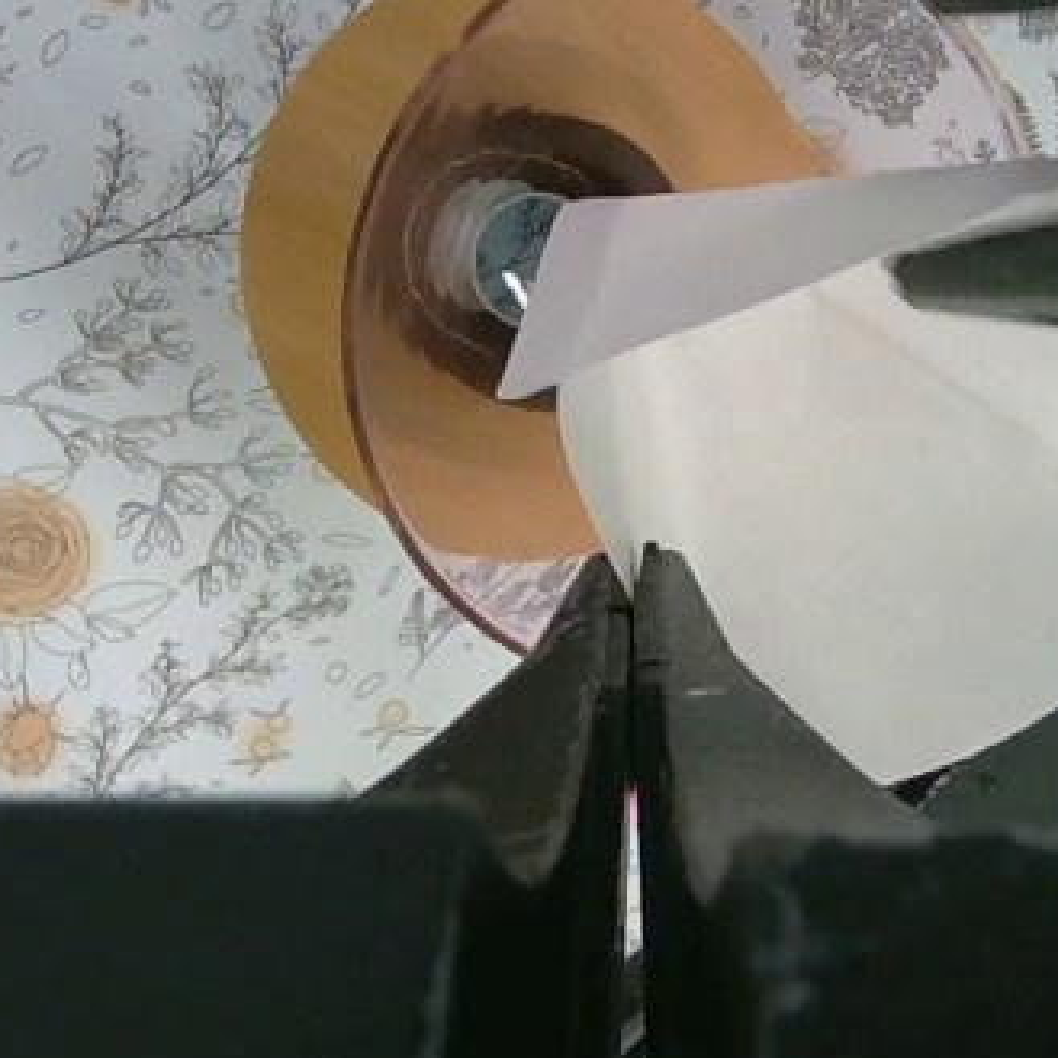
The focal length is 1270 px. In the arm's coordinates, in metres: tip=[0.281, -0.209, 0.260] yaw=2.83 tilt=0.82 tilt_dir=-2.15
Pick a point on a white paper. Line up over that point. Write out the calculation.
White paper: pixel (934, 516)
Going straight down, the gripper lands at: (492, 473)
Offset right in the picture ≈ 0.045 m
Offset up in the picture ≈ 0.003 m
Picture right, in the arm's axes = (cos(yaw), sin(yaw)) = (cos(2.83), sin(2.83)) = (-0.952, 0.307)
Picture up, in the arm's axes = (-sin(yaw), cos(yaw)) = (-0.307, -0.952)
Move = offset right · picture right + offset up · picture up = 0.045 · (-0.952, 0.307) + 0.003 · (-0.307, -0.952) = (-0.044, 0.011) m
Target = tip + move = (0.281, -0.209) + (-0.044, 0.011) = (0.237, -0.198) m
Length of the move = √((-0.044)² + 0.011²) = 0.045 m
Lined up before moving (within 0.02 m)? 0.045 ≥ 0.02, so no
